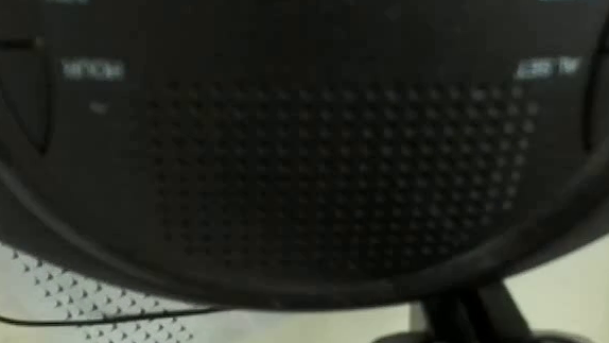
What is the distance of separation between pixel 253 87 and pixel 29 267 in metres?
0.10

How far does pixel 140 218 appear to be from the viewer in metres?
0.11

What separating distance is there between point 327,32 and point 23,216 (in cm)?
5.4

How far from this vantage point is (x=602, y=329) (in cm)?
20.1

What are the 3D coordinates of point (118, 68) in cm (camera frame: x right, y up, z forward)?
(-2.3, 1.3, 9.8)

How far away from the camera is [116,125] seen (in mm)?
102

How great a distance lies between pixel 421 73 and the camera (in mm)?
97

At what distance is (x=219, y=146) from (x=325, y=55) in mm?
19

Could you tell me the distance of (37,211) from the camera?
4.45 inches

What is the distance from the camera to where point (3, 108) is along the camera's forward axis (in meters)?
0.10

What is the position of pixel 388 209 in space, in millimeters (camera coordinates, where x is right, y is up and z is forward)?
(12, -6, 110)

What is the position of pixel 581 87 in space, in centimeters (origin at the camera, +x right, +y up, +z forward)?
(3.5, 1.1, 9.9)

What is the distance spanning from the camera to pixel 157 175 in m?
0.11

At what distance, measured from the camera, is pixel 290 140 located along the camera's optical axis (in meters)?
0.10

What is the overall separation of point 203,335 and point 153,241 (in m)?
0.09

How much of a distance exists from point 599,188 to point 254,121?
5.0 centimetres

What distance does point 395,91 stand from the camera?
0.10 m
